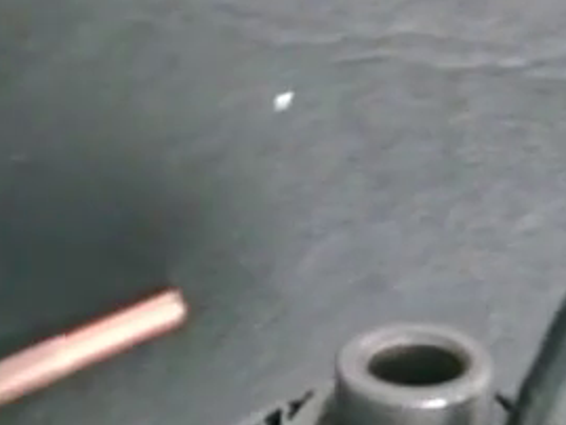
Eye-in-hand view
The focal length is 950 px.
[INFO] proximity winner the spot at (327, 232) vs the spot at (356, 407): the spot at (356, 407)
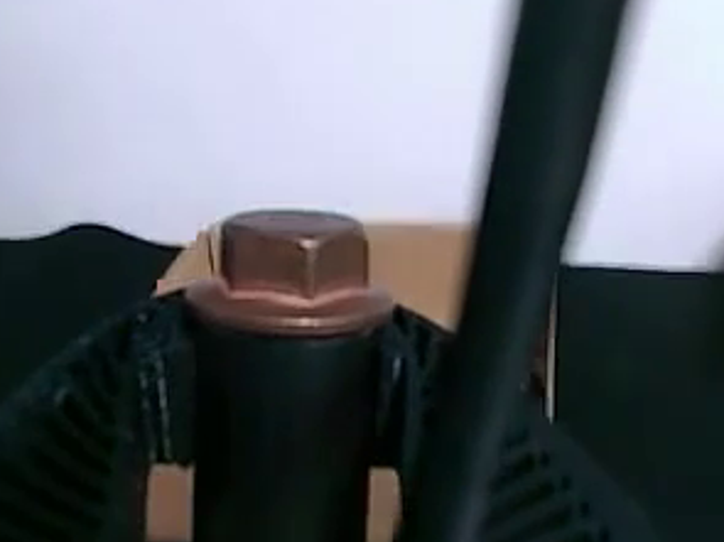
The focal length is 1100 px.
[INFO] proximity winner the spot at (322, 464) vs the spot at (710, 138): the spot at (322, 464)
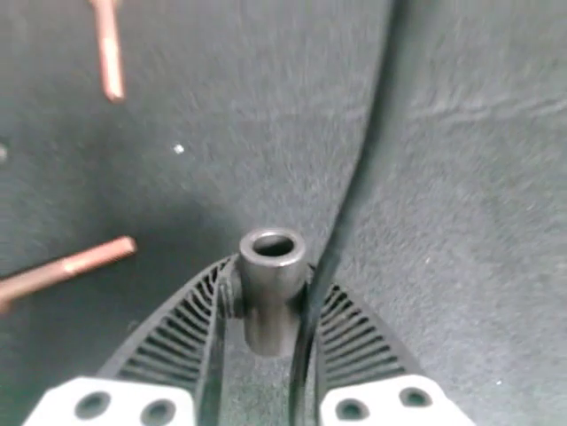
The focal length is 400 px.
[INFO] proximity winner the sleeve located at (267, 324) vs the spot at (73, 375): the sleeve located at (267, 324)
